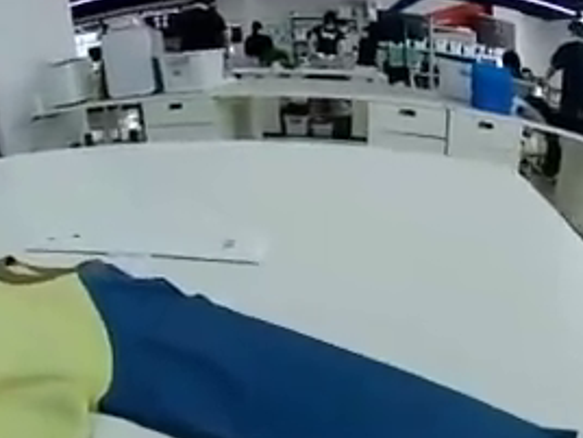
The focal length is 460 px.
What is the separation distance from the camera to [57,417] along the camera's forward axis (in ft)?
0.769

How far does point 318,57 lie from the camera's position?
5.702m

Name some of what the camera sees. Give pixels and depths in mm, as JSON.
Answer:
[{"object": "blue sleeve", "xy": [344, 412], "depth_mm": 264}, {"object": "white table", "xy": [366, 260], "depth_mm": 474}, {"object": "thin pale strip", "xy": [149, 245], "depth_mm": 498}]

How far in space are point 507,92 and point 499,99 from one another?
0.065 meters

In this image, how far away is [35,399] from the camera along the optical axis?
0.248 meters

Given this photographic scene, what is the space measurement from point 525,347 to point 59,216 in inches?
23.70

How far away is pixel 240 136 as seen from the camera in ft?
9.259

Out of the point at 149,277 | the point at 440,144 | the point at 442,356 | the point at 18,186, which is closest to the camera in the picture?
the point at 442,356

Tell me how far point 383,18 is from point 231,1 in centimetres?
213.8

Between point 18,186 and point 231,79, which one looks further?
point 231,79

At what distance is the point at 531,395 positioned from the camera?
0.287 metres

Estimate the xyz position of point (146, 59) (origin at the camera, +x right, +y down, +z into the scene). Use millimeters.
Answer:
(-714, -892, 2311)

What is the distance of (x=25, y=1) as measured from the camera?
2523 mm

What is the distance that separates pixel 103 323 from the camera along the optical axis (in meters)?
0.338

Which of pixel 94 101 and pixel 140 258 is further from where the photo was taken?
pixel 94 101

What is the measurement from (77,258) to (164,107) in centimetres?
200.1

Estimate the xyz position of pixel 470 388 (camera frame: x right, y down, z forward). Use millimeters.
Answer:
(132, 108, 292)

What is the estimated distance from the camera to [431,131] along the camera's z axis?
2181 millimetres
